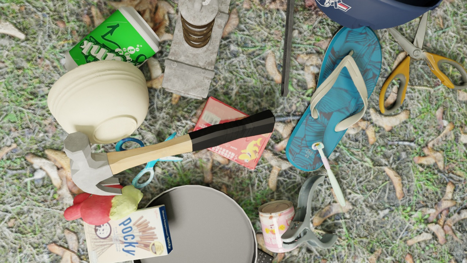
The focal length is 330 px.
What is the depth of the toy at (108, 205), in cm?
57.0
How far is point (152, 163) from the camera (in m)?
0.568
